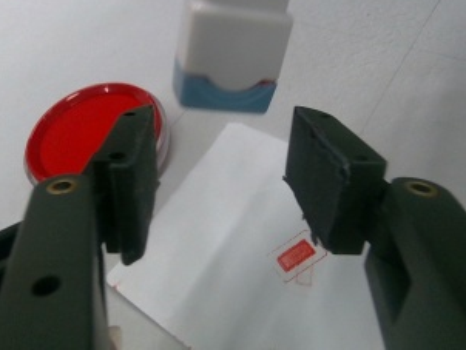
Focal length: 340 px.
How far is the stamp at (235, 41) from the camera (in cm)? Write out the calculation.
Physical size ≈ 2.6 cm
Endpoints: (179, 32), (284, 50)
Size in the image = √((284 - 179)² + (50 - 32)²) = 107 px
Distance from the camera = focal length · physical size / size in the image = 340 · 2.6 / 107 = 8.3 cm
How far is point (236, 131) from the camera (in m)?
0.183
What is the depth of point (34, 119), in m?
0.219
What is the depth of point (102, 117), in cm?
19.0
